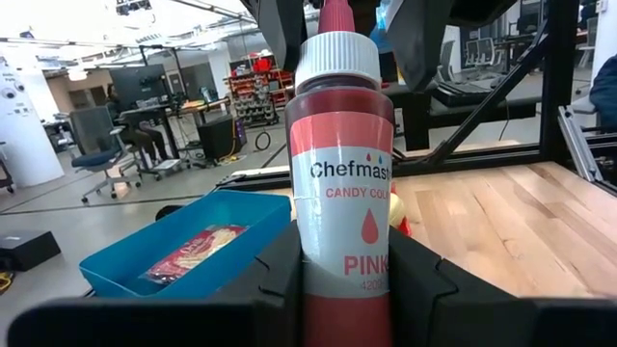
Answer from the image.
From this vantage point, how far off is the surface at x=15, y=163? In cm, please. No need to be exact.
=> 459 cm
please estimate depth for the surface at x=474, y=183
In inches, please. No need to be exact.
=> 23 in
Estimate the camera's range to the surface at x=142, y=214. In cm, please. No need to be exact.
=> 307 cm
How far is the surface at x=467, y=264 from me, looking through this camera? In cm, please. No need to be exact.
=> 38 cm
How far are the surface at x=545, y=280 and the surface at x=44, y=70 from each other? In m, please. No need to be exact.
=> 6.49 m
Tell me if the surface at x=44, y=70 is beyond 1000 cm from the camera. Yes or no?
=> No
